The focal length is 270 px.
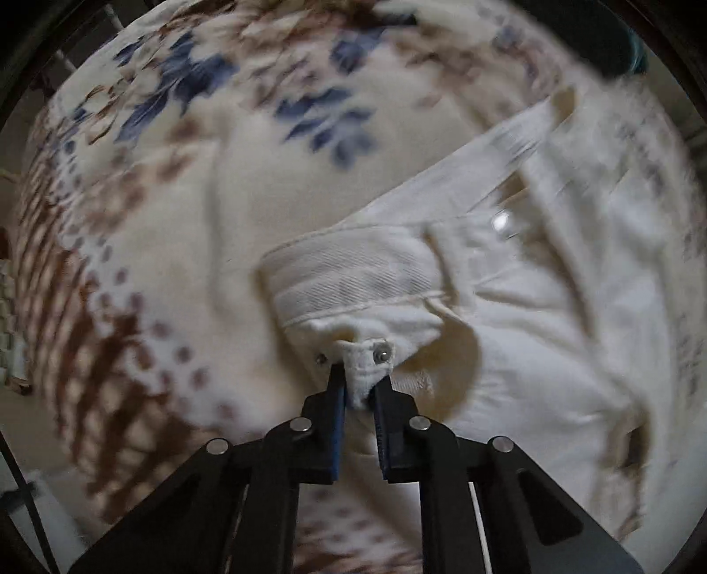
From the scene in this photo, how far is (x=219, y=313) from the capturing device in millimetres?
128

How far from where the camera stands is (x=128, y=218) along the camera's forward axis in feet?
0.388

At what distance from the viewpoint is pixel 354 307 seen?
114 millimetres

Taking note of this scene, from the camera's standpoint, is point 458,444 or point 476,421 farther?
point 476,421

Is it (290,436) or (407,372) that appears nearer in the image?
(290,436)

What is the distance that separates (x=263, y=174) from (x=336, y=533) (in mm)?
222

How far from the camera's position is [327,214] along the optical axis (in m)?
0.139

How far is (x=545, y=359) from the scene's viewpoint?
0.128 metres

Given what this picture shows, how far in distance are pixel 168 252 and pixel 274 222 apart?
63 mm

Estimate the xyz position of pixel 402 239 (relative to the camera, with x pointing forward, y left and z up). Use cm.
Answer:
(12.2, -2.1, 2.8)

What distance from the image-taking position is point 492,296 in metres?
0.135

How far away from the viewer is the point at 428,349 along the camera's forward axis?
4.92 inches

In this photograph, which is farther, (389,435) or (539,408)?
(539,408)

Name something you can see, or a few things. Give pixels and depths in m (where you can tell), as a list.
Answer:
- metal button [500, 220]
- white pants [521, 318]: 0.134 m
- cream blanket [185, 230]: 0.127 m
- rivet [382, 352]: 0.106 m

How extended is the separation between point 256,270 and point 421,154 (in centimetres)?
12.0

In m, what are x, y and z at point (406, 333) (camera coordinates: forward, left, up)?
(0.116, -0.022, -0.014)

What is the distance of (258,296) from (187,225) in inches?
2.35

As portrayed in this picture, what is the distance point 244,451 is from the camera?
0.217ft
